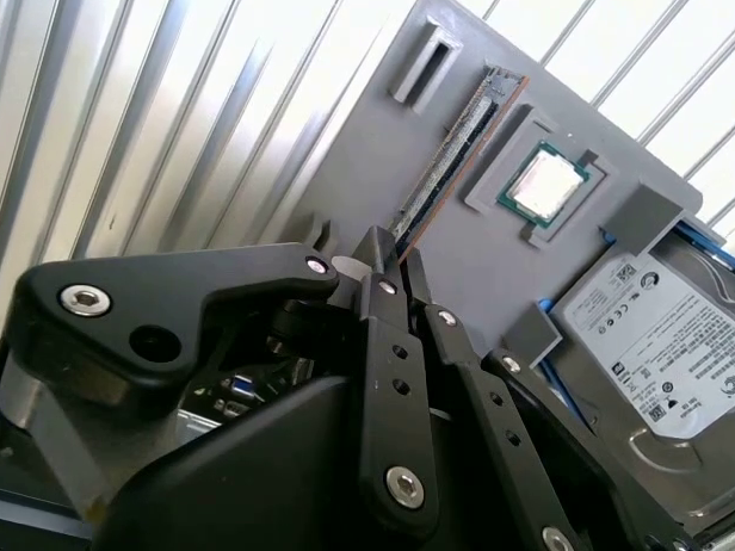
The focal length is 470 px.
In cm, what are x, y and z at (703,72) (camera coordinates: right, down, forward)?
(17.7, -10.7, 24.6)

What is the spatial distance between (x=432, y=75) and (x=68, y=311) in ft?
0.611

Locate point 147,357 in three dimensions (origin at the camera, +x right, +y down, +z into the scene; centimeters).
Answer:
(-3.2, 1.2, 6.8)

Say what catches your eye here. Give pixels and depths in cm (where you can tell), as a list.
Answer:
- ram (451, 162)
- grey parts tray (369, 156): 24.9 cm

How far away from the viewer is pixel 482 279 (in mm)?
291

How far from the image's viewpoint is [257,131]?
24.4cm

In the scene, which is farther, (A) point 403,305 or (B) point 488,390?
(A) point 403,305

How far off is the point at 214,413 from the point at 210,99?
0.569 ft

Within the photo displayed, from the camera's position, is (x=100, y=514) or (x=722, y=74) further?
(x=722, y=74)

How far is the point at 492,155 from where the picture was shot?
24.6 centimetres

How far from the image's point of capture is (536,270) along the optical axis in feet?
0.954

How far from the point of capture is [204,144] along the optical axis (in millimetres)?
245

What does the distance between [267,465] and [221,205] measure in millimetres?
219

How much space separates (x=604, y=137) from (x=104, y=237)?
28.4 cm

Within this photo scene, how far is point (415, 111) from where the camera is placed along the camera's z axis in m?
0.218

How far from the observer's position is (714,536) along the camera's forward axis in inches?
7.40

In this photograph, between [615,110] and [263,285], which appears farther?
[615,110]

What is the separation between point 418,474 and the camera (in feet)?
0.216
